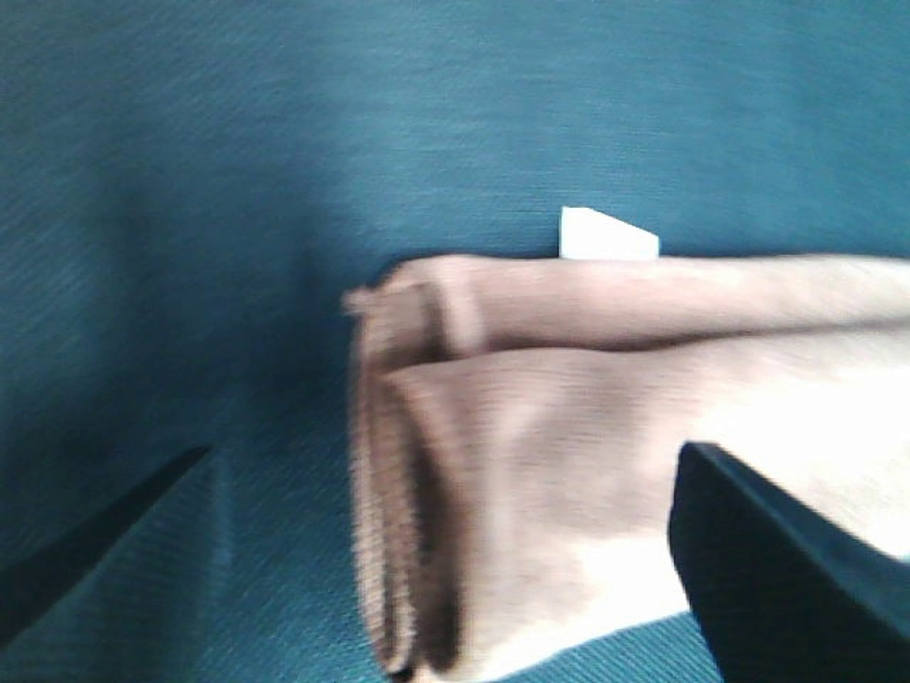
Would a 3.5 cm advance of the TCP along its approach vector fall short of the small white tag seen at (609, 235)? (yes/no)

yes

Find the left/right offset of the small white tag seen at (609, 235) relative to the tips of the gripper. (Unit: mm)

Something like 44 mm to the right.

